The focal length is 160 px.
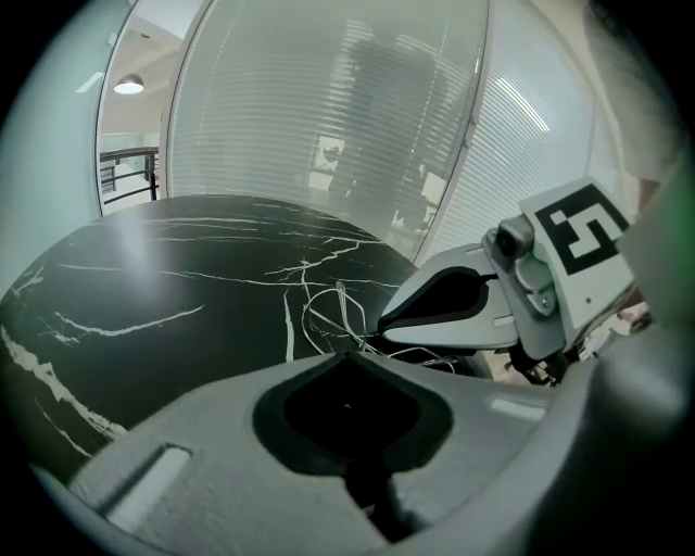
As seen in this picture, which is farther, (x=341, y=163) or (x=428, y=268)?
(x=341, y=163)

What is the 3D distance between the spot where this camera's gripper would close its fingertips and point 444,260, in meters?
0.106

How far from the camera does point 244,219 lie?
0.943 feet

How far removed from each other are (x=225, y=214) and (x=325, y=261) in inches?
9.99

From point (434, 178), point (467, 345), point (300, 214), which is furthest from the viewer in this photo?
point (434, 178)

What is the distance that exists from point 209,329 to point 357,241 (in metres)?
0.295

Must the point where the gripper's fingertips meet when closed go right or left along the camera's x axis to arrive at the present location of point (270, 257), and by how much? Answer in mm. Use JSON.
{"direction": "left", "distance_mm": 113}

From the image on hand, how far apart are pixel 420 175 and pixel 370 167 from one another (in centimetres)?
17.8

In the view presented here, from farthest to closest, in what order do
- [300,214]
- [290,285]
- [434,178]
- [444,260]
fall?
[434,178], [300,214], [290,285], [444,260]

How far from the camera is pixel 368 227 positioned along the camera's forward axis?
0.589 meters

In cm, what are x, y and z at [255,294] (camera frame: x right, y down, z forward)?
(-9.3, 1.9, 15.2)

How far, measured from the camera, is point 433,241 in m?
0.620

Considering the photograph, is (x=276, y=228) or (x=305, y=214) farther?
(x=305, y=214)

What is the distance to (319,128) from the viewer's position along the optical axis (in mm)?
399

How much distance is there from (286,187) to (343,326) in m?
0.528

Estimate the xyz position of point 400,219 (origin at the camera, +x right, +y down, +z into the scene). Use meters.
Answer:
(0.194, -0.211, 0.577)

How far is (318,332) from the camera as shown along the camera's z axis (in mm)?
138

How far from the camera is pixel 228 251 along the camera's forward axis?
193mm

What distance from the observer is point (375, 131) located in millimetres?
411

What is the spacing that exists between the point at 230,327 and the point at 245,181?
22.51 inches

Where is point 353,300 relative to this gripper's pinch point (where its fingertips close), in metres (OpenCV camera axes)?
(-0.002, -0.026, 0.077)

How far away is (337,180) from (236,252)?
0.427 metres

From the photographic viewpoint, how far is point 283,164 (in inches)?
17.77

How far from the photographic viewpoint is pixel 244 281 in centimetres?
16.1

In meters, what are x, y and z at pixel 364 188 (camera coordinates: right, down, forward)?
(0.055, -0.297, 0.511)
